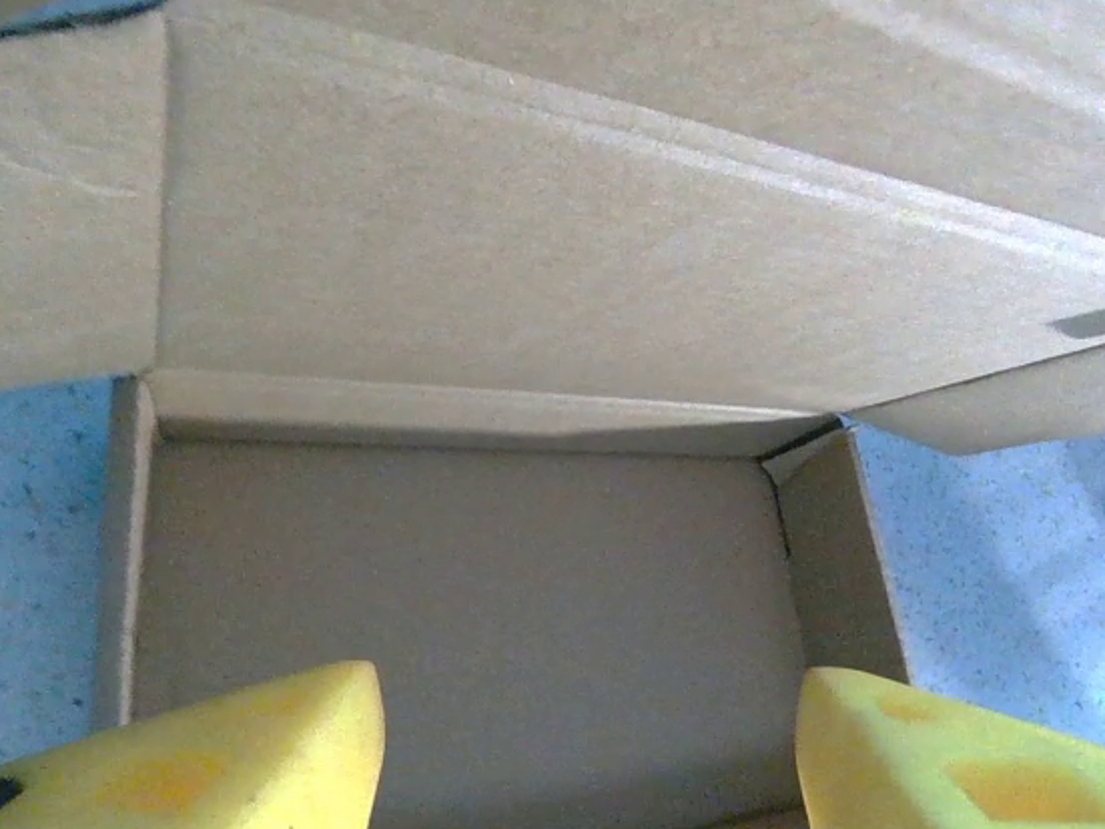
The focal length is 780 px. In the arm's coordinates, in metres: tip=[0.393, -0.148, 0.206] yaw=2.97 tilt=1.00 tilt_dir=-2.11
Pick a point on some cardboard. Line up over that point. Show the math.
Cardboard: at (584, 631)
Going straight down, the gripper lands at: (300, 746)
Error right in the picture ≈ 0.103 m
Error up in the picture ≈ 0.044 m
Picture right, in the arm's axes = (cos(yaw), sin(yaw)) = (cos(2.97), sin(2.97)) = (-0.985, 0.171)
Picture up, in the arm's axes = (-sin(yaw), cos(yaw)) = (-0.171, -0.985)
Move = error right · picture right + error up · picture up = 0.103 · (-0.985, 0.171) + 0.044 · (-0.171, -0.985) = (-0.109, -0.026) m
Target = tip + move = (0.393, -0.148) + (-0.109, -0.026) = (0.284, -0.174) m
Length of the move = √((-0.109)² + (-0.026)²) = 0.112 m
Lined up before moving (within 0.02 m)? 0.112 ≥ 0.02, so no
